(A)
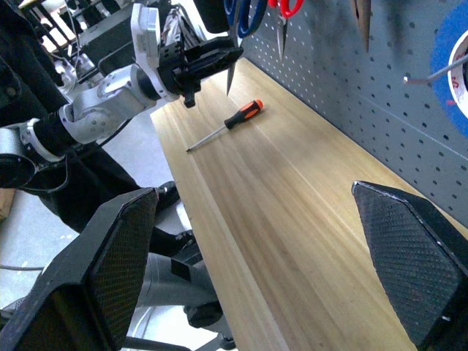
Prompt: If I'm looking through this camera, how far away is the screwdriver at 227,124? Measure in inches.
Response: 23.0

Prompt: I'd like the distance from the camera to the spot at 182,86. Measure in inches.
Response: 14.9

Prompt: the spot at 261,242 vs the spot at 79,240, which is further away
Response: spot at 261,242

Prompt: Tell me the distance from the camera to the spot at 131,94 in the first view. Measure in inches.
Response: 15.3

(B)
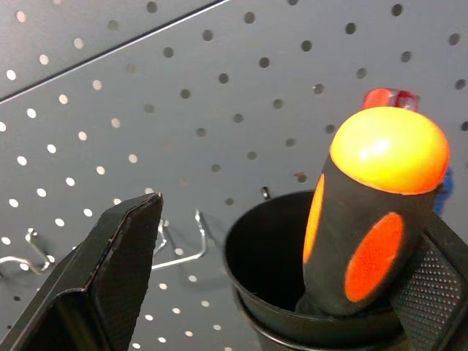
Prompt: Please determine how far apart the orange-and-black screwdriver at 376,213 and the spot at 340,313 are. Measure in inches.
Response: 1.5

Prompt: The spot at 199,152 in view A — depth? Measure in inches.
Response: 23.0

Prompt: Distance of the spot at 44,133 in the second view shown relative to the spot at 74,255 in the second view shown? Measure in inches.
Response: 7.1

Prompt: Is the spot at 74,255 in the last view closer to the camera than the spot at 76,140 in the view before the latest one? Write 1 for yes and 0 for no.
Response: 1

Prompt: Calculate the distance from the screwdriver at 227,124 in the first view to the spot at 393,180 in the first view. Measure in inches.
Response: 12.6

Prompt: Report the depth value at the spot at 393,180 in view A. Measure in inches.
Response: 15.3

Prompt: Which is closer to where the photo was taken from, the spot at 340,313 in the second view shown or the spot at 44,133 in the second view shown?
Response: spot at 340,313 in the second view shown

